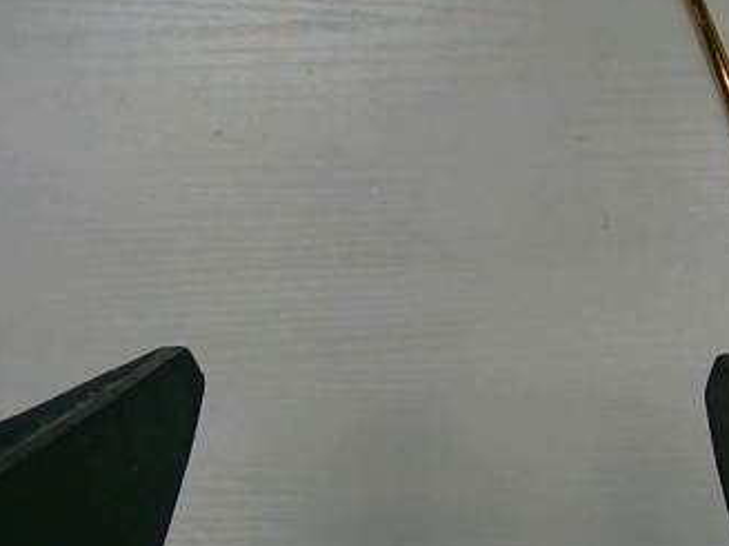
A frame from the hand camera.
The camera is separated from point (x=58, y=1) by 10 inches.
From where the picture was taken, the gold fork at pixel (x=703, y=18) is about 9 inches away.
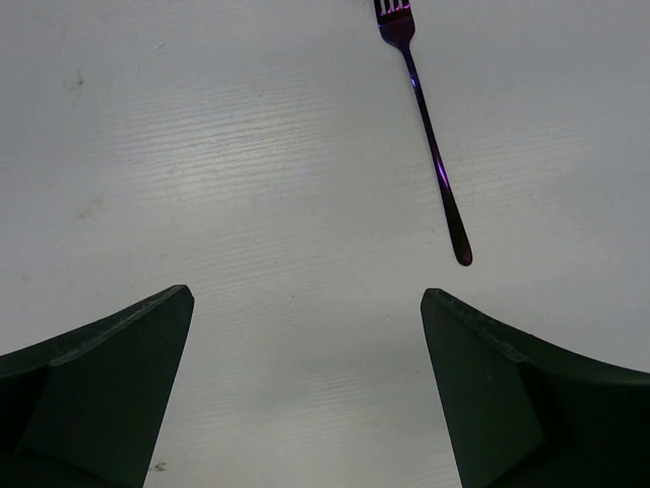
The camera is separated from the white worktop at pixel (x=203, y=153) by 11 inches.
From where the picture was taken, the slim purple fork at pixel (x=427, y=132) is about 10 inches away.
